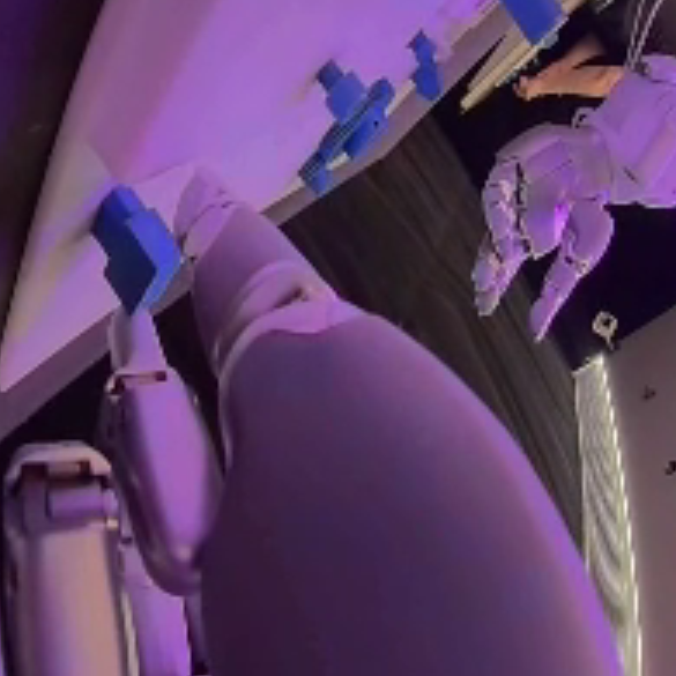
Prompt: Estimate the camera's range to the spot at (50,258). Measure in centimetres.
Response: 12 centimetres

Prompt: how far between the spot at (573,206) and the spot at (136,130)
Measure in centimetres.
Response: 38 centimetres

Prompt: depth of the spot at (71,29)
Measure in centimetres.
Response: 7 centimetres

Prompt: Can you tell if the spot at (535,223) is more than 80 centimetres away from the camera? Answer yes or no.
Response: No

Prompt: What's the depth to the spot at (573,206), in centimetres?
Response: 37 centimetres

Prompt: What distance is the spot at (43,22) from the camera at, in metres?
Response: 0.06 metres

